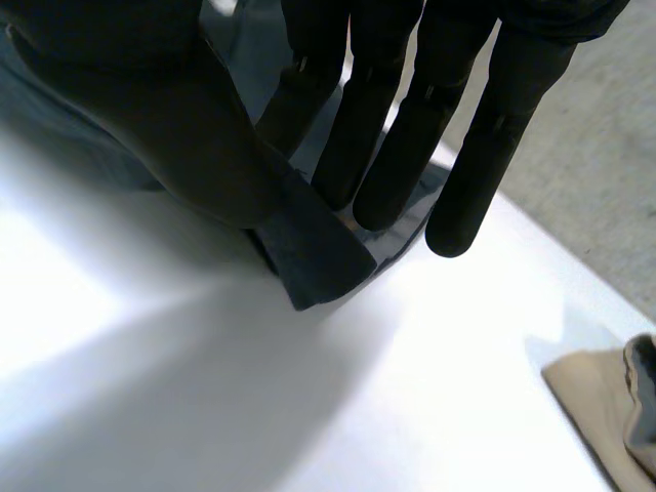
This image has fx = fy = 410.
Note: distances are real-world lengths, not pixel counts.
Q: how far away is the point at (48, 421) from the point at (459, 477)
Roughly is fine.
A: ~0.18 metres
Q: Please tell me whether the point at (136, 325) or the point at (459, 477) is farther from the camera.
A: The point at (459, 477)
Q: Is it the case that the point at (611, 331) lies farther from the camera than the point at (379, 459)? Return a boolean.
A: True
